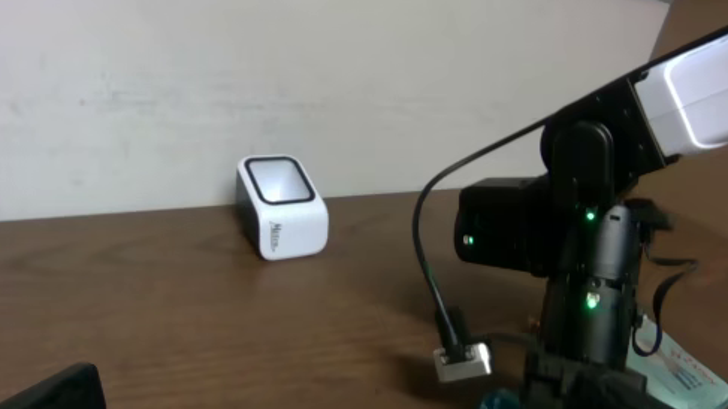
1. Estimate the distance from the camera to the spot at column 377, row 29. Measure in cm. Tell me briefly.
Somewhere near 68.0 cm.
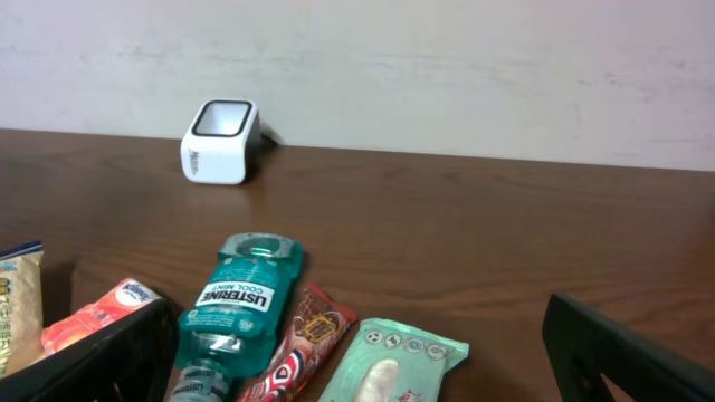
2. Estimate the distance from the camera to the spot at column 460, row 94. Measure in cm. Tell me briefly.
Somewhere near 55.1 cm.
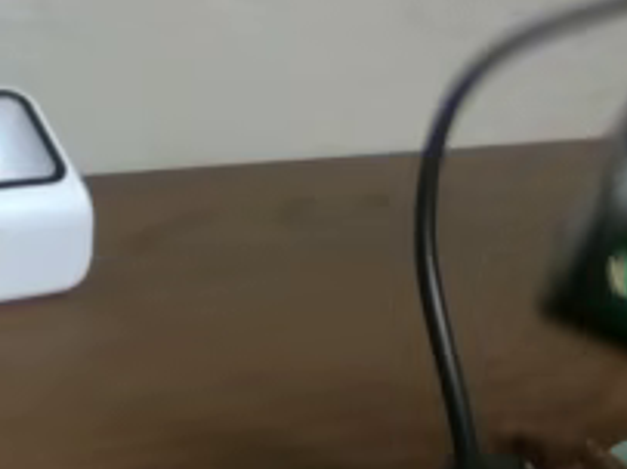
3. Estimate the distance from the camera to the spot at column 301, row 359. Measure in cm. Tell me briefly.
Somewhere near 58.4 cm.
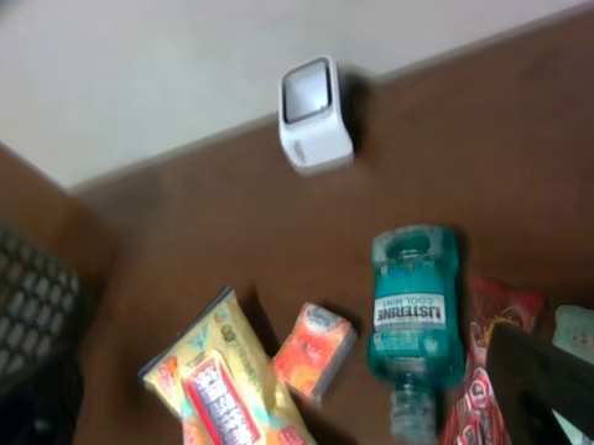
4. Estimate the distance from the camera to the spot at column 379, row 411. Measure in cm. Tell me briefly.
Somewhere near 32.9 cm.
